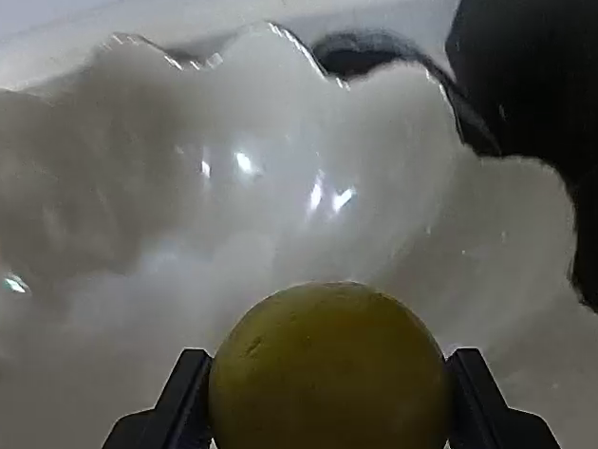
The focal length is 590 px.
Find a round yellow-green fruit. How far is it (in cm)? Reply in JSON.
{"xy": [328, 384], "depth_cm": 9.3}
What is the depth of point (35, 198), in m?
0.22
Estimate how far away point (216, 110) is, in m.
0.23
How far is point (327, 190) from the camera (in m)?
0.22
